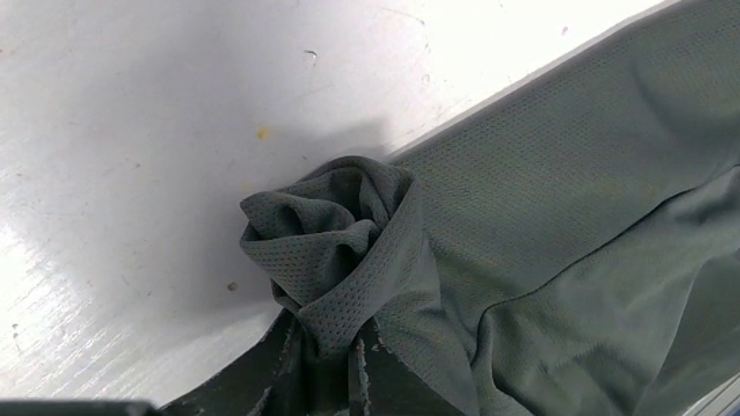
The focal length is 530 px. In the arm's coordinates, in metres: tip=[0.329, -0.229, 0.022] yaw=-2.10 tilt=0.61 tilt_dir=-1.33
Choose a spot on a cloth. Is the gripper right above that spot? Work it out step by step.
Cloth: at (553, 260)
Going straight down, the gripper lands at: (318, 296)
Gap right in the image ≈ 0.089 m
Gap up in the image ≈ -0.006 m, after correcting for the viewing angle (in raw pixels, the point is above the landing spot)
Image right, in the arm's axes = (cos(yaw), sin(yaw)) = (cos(-2.10), sin(-2.10)) = (-0.505, -0.863)
Image up, in the arm's axes = (-sin(yaw), cos(yaw)) = (0.863, -0.505)
Move = gap right · image right + gap up · image up = 0.089 · (-0.505, -0.863) + (-0.006) · (0.863, -0.505) = (-0.050, -0.074) m
New position = tip + move = (0.329, -0.229) + (-0.050, -0.074) = (0.279, -0.303) m
Length of the move = √((-0.050)² + (-0.074)²) = 0.089 m
Lined up (within 0.02 m)? 0.089 ≥ 0.02, so no
